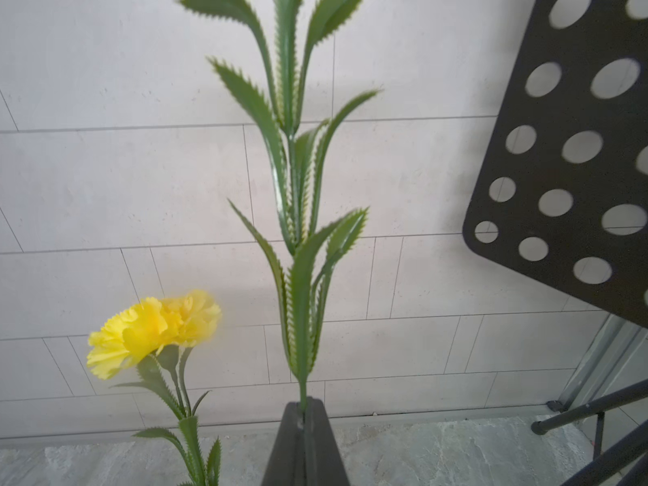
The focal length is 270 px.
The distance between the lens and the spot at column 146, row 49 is 0.244 meters.
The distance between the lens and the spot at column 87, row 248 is 0.318 meters.
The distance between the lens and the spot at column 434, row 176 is 0.330 meters.
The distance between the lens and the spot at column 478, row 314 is 0.431 meters.
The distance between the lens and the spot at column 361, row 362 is 0.450 meters.
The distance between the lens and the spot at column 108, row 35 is 0.237 meters.
